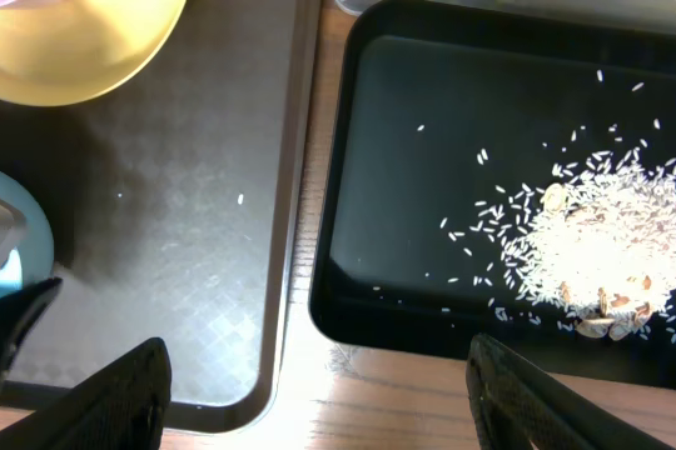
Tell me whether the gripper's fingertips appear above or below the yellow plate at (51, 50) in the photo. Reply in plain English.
The gripper's fingertips appear below the yellow plate at (51, 50) in the photo.

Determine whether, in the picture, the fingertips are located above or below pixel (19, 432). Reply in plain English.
The fingertips appear above pixel (19, 432) in the picture.

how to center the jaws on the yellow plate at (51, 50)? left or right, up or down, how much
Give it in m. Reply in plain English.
0.155 meters left and 0.065 meters up should do it.

